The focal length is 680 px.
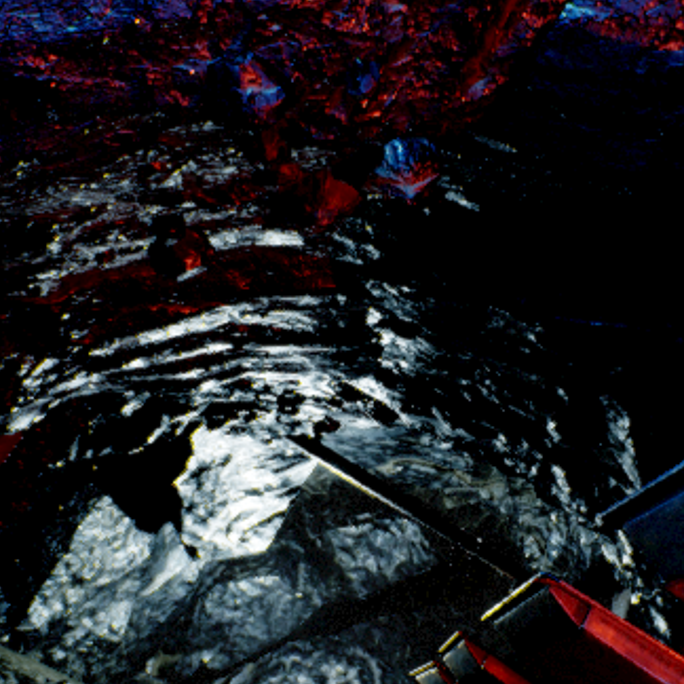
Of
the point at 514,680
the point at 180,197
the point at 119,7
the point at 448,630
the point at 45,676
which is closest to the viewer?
the point at 119,7

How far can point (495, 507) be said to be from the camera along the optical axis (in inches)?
511

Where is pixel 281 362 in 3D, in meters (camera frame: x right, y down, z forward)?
(-0.39, 0.16, 4.85)

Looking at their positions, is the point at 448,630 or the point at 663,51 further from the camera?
the point at 448,630

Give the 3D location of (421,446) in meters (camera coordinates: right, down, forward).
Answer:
(1.41, 1.84, 11.50)

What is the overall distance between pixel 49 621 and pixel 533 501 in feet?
27.8

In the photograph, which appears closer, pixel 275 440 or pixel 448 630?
pixel 275 440

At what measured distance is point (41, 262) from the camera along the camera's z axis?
9.63 feet

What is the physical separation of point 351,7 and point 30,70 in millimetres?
762

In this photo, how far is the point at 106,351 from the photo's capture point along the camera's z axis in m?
3.86

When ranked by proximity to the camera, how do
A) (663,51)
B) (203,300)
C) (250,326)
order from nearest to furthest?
(663,51) < (203,300) < (250,326)

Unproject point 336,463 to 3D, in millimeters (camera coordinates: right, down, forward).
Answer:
(-31, 1695, 9288)

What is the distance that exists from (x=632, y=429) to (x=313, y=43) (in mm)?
3264

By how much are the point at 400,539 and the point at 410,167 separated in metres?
14.7

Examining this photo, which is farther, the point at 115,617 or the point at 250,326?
the point at 115,617

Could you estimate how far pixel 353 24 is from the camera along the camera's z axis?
1.79 meters

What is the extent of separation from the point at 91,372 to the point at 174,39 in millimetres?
2987

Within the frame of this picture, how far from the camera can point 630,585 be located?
5109 millimetres

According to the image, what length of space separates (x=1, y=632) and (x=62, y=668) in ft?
4.81

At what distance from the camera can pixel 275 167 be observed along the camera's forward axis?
2.25 meters

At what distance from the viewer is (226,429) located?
846cm

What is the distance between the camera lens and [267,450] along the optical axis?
928 centimetres

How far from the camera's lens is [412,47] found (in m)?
1.93
